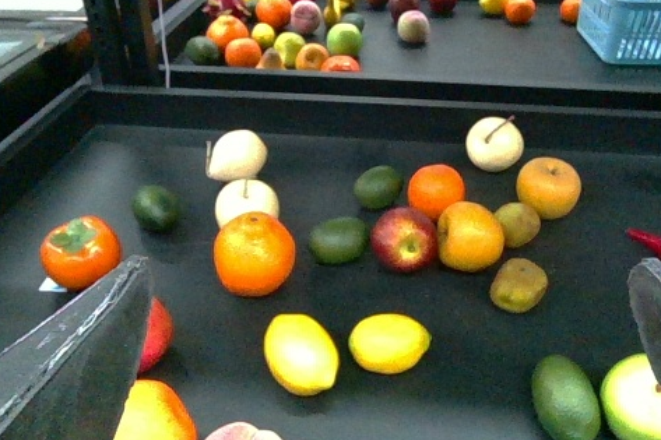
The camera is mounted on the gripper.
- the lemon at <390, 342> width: 8.3 cm
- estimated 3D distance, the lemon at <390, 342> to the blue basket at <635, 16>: 115.6 cm
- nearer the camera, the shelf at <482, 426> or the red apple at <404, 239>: the shelf
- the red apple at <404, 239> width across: 8.0 cm
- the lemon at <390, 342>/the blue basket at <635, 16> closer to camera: the lemon
